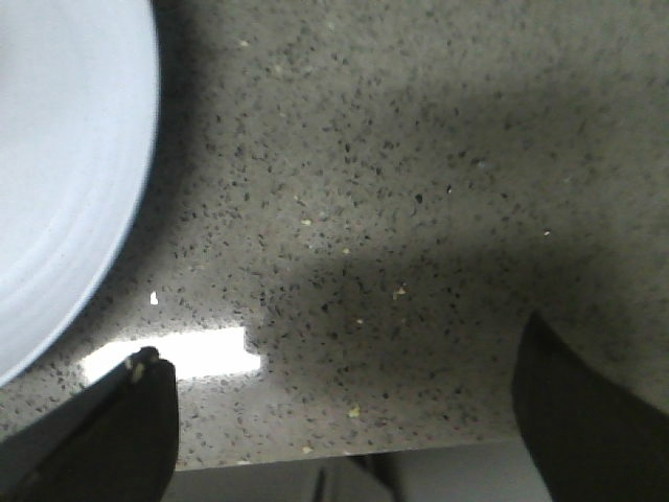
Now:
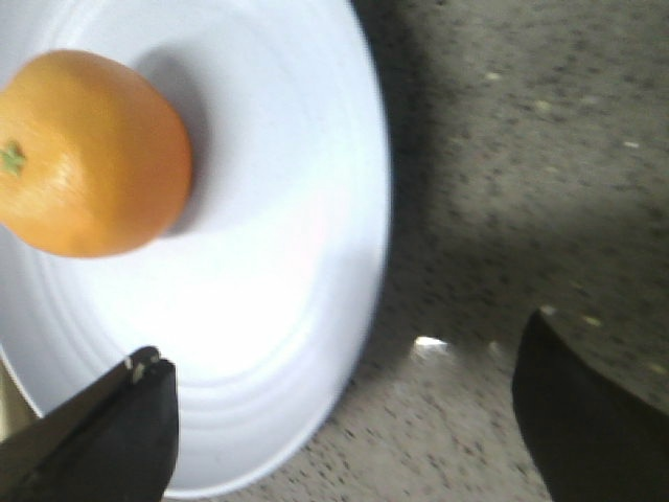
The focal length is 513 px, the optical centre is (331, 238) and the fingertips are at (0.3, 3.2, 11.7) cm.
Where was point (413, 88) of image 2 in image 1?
[180, 44]
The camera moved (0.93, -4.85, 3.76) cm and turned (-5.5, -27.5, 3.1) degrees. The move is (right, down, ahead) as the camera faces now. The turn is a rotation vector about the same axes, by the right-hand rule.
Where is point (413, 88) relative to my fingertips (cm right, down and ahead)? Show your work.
Same point in image 1: (180, 44)
Lens distortion: small
Corrected for the turn = (180, 44) rotated by (5.5, 27.5, -3.1) degrees = (419, -7)
Parallax in y = -7 - 88 = -95 px
Pixels from centre = -7 - 238 = -245 px
Depth = (focal length * move down - pixels from centre * move ahead) / parallax = (513 * (-4.85) - (-245) * 3.76) / (-95) = (-2488.05 - (-921.2)) / (-95) = -1566.85 / (-95) = 16.5 cm
Right of the camera = (x - centre x) * depth / focal length = (413 - 331) * 16.5 / 513 = 2.6 cm
Down from the camera = (y - centre y) * depth / focal length = (88 - 238) * 16.5 / 513 = -4.8 cm
Offset = (right, down, depth) - fingertips = (2.6, -4.8, 16.5) - (0.3, 3.2, 11.7) = (2.3, -8.0, 4.8) cm
Between the fingers? no
